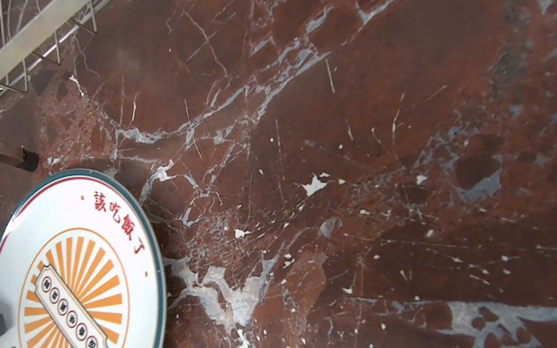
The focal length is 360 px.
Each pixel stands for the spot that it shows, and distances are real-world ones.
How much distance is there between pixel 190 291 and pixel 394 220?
12.3 centimetres

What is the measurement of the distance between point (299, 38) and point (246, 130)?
59 mm

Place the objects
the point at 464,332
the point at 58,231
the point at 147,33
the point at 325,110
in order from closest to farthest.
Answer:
the point at 464,332 → the point at 325,110 → the point at 58,231 → the point at 147,33

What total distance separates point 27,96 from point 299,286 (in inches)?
11.77

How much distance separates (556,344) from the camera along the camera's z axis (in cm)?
15.4

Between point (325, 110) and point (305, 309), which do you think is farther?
point (325, 110)

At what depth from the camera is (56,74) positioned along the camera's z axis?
1.004 ft

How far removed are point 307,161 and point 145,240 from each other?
10.8cm

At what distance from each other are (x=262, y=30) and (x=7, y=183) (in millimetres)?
258

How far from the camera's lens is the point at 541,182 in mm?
172

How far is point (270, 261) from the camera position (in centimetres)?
20.1

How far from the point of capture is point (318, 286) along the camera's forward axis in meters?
0.189

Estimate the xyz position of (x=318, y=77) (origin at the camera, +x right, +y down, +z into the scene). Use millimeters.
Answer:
(21, -50, 219)

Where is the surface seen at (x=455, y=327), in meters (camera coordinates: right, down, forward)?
(0.078, 0.065, 0.166)

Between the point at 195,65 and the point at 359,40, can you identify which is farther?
the point at 195,65

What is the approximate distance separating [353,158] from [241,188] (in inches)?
2.61

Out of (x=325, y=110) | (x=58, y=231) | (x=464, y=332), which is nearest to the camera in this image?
(x=464, y=332)

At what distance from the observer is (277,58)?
0.232 m

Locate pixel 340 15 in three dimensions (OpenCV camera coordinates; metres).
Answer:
(0.033, -0.083, 0.224)

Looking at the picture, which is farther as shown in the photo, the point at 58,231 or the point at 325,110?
the point at 58,231

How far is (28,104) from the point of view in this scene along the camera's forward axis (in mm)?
312

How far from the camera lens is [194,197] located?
0.749 feet

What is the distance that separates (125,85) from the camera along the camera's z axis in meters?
0.273
